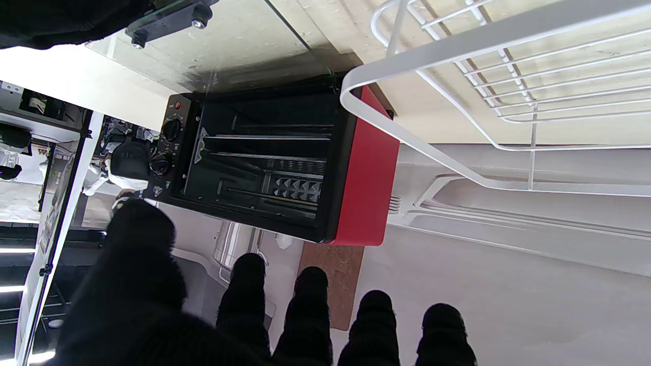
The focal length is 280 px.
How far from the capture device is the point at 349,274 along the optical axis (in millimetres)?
572

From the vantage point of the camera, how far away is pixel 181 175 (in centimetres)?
40.4

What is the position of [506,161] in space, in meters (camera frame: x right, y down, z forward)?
(0.310, -0.043, 0.440)

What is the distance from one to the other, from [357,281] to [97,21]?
543 millimetres

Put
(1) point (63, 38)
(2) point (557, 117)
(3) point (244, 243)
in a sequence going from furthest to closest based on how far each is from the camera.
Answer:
(3) point (244, 243)
(2) point (557, 117)
(1) point (63, 38)

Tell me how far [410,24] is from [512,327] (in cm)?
44.9

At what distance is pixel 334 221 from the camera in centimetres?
26.1

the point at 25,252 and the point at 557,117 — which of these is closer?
the point at 557,117

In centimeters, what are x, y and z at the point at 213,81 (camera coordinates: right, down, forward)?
(-14.6, -15.9, 41.1)

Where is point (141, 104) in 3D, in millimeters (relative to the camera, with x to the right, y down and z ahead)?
(-360, -178, 586)

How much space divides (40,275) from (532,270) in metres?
1.348

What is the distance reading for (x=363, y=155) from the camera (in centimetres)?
29.6

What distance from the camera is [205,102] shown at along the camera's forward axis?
1.351ft

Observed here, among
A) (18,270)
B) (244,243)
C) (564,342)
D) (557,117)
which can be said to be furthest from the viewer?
(18,270)

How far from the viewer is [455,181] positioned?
480 mm

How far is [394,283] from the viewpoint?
53.1cm

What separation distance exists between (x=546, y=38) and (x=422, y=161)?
310 mm

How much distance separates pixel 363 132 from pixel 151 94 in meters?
0.434

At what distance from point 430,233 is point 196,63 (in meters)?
0.470

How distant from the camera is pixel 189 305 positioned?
0.891 m

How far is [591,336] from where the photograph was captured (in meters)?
0.365

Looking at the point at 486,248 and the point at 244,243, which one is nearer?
the point at 486,248

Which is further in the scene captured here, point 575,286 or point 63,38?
point 575,286
